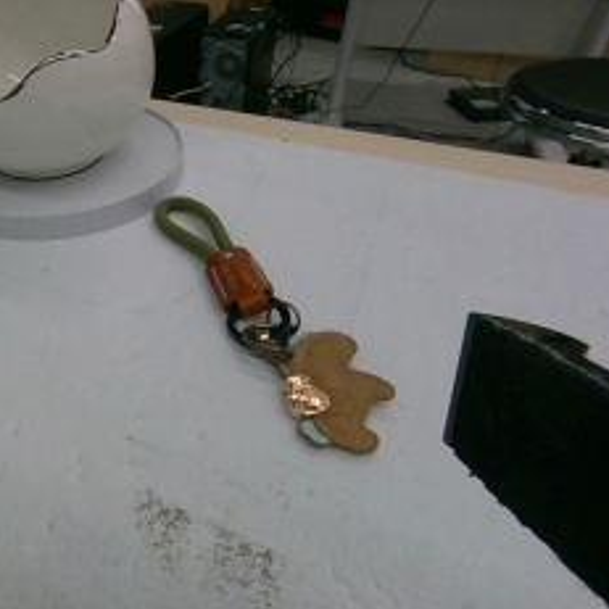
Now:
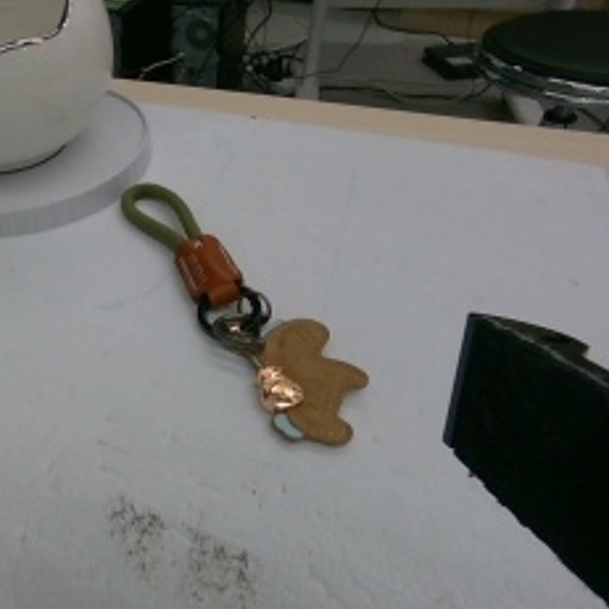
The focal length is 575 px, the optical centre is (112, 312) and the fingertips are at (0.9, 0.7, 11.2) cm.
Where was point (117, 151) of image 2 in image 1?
[152, 165]
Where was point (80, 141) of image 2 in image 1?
[116, 153]
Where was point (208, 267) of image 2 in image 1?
[239, 278]
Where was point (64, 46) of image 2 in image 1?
[109, 60]
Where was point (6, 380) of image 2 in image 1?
[38, 375]
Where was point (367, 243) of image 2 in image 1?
[396, 264]
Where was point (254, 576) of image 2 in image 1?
[278, 573]
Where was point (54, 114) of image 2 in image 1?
[94, 125]
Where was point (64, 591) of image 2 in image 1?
[90, 577]
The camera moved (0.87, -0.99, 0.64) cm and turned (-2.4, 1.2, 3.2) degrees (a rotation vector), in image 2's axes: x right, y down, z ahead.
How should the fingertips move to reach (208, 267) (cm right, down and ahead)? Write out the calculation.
Same point in image 1: (239, 278)
Lens distortion: small
Corrected for the turn = (239, 278) rotated by (2.4, -1.2, -3.2) degrees = (224, 247)
Shift in y = 247 - 267 = -20 px
Pixels from centre = 247 - 312 = -65 px
Depth = (focal length · move down - pixels from centre · move ahead) / shift = (575 · (-0.99) - (-65) · 0.64) / (-20) = (-569.25 - (-41.6)) / (-20) = -527.65 / (-20) = 26.4 cm
Right of the camera = (x - centre x) · depth / focal length = (208 - 112) · 26.4 / 575 = 4.4 cm
Down from the camera = (y - centre y) · depth / focal length = (267 - 312) · 26.4 / 575 = -2.1 cm
Offset = (right, down, depth) - fingertips = (4.4, -2.1, 26.4) - (0.9, 0.7, 11.2) = (3.5, -2.8, 15.2) cm
Is that point where the fingertips would close? no
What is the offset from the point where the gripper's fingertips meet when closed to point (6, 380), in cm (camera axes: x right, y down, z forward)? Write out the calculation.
Same point in image 1: (38, 375)
Lens distortion: small
Corrected for the turn = (38, 375) rotated by (2.4, -1.2, -3.2) degrees = (29, 355)
Shift in y = 355 - 380 = -25 px
Pixels from centre = 355 - 312 = 43 px
Depth = (focal length · move down - pixels from centre · move ahead) / shift = (575 · (-0.99) - 43 · 0.64) / (-25) = (-569.25 - 27.52) / (-25) = -596.77 / (-25) = 23.9 cm
Right of the camera = (x - centre x) · depth / focal length = (6 - 112) · 23.9 / 575 = -4.4 cm
Down from the camera = (y - centre y) · depth / focal length = (380 - 312) · 23.9 / 575 = 2.8 cm
Offset = (right, down, depth) - fingertips = (-4.4, 2.8, 23.9) - (0.9, 0.7, 11.2) = (-5.3, 2.1, 12.7) cm
Is that point where the fingertips would close? no
